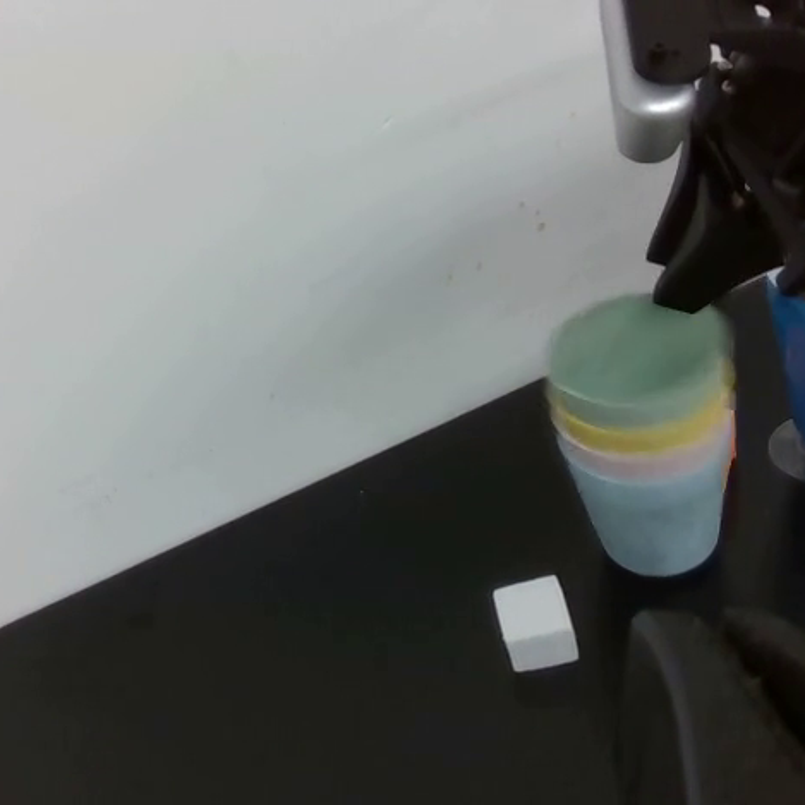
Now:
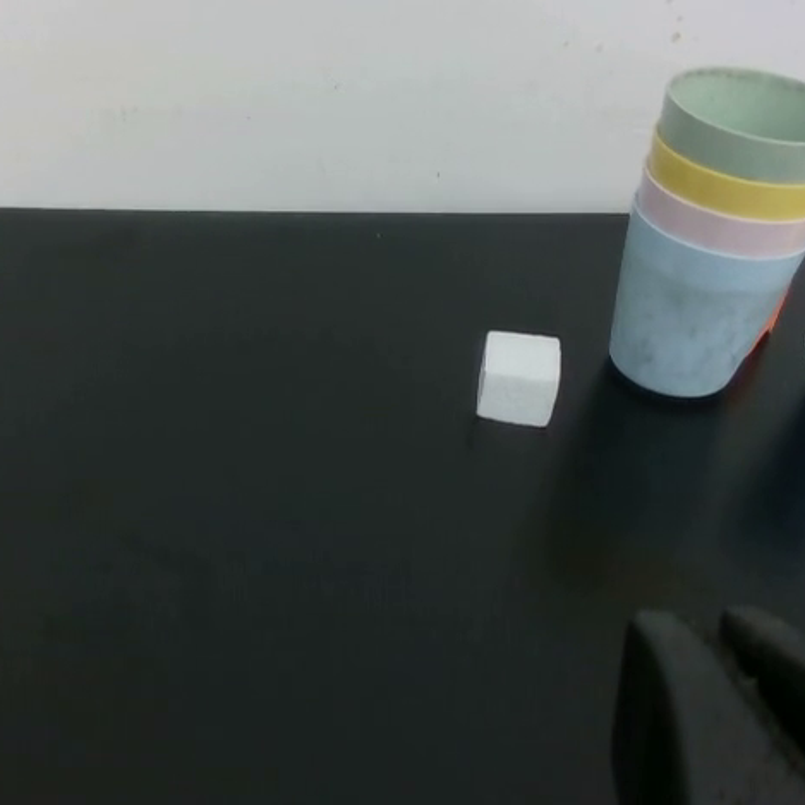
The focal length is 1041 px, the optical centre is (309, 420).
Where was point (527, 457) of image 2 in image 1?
[575, 704]
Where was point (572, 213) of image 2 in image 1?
[518, 391]
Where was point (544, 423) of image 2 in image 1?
[575, 657]
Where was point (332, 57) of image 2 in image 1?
[258, 378]
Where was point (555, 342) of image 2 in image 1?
[553, 581]
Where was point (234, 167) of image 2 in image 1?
[216, 490]
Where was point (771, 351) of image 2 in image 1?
[743, 479]
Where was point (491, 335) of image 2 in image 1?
[497, 596]
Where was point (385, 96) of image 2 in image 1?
[316, 383]
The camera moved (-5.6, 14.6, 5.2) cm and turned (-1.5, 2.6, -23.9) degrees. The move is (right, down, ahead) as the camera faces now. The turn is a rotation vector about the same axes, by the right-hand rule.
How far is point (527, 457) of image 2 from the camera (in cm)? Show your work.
Match in image 1: (575, 704)
Lens distortion: small
Corrected for the turn = (575, 704) rotated by (1.5, -2.6, 23.9) degrees = (395, 746)
Disparity in y = 746 - 457 = 289 px
Pixels from centre = 746 - 420 = 326 px
Depth = (focal length * move down - pixels from centre * move ahead) / disparity = (1041 * 14.6 - 326 * 5.2) / 289 = (15198.6 - 1695.2) / 289 = 13503.4 / 289 = 46.7 cm
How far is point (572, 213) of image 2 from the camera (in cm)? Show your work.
Match in image 1: (518, 391)
Lens distortion: small
Corrected for the turn = (518, 391) rotated by (1.5, -2.6, 23.9) degrees = (470, 442)
Disparity in y = 442 - 213 = 229 px
Pixels from centre = 442 - 420 = 22 px
Depth = (focal length * move down - pixels from centre * move ahead) / disparity = (1041 * 14.6 - 22 * 5.2) / 229 = (15198.6 - 114.4) / 229 = 15084.2 / 229 = 65.9 cm
